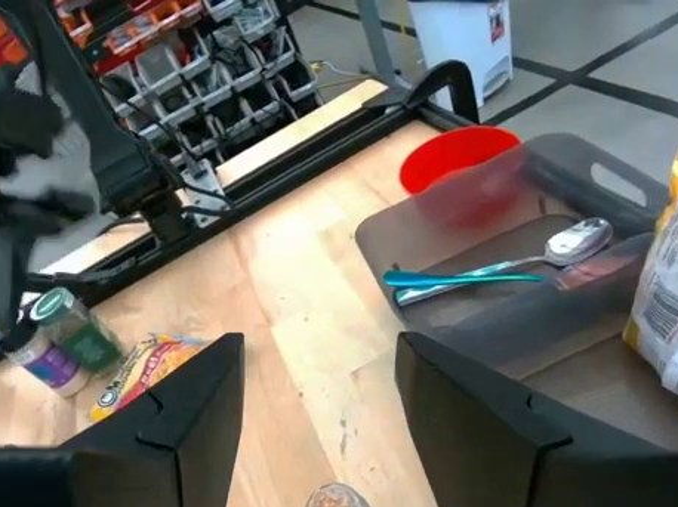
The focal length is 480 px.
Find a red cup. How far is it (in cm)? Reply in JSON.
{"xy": [470, 145], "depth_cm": 49.9}
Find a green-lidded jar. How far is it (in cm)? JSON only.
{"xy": [61, 315], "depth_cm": 49.0}
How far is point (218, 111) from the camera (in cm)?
219.1
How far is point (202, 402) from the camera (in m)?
0.07
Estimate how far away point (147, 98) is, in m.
2.08
